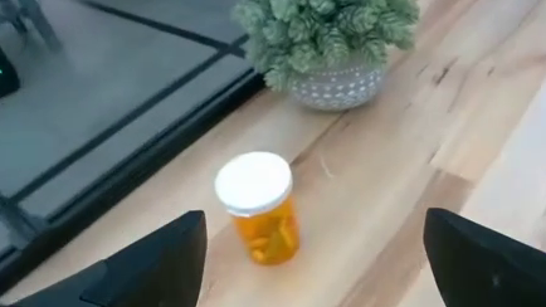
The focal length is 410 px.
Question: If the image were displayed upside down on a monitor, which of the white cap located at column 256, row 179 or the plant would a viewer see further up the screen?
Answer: the white cap

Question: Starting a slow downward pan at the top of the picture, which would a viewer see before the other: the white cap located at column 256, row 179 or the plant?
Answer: the plant

